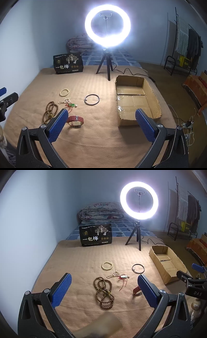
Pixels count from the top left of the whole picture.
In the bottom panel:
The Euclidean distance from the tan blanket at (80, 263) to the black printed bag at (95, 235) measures nine inches.
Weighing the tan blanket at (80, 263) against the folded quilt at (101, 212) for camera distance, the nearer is the tan blanket.
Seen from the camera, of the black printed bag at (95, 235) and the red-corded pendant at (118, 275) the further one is the black printed bag.
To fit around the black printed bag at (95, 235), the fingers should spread six inches.
